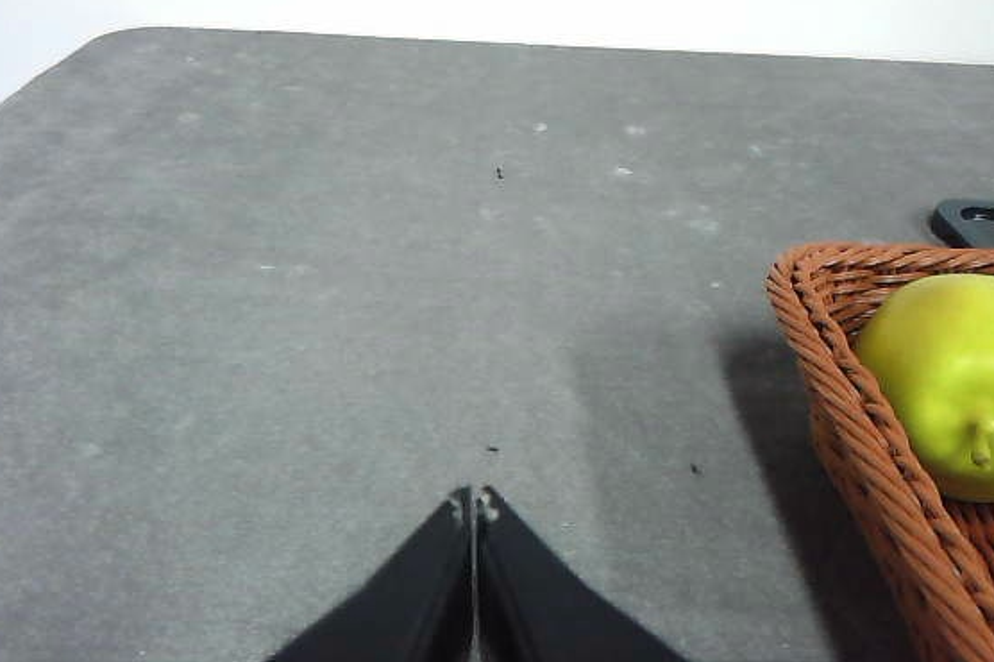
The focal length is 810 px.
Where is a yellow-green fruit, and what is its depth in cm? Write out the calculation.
Position in the image: (948, 344)
Edges: (943, 276), (943, 492)
Size in the image = 492 - 276 = 216 px
True size ≈ 6.7 cm
Depth = focal length * true size / size in the image = 810 * 6.7 / 216 = 25.1 cm
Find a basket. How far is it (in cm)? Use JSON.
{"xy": [955, 562], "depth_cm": 18.3}
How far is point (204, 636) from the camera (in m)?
0.231
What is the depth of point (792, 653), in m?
0.235
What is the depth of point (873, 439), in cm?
21.5
